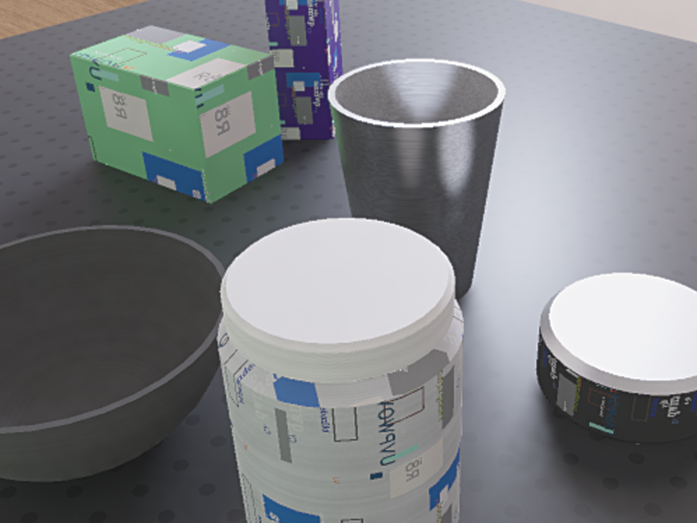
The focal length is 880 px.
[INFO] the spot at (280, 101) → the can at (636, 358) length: 14 inches
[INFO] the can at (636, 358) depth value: 14 inches
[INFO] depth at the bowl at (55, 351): 17 inches
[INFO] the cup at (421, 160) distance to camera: 16 inches
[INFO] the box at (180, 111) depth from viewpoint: 21 inches
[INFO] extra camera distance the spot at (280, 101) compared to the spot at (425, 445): 13 inches
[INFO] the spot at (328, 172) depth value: 23 inches
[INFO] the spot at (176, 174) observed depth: 22 inches
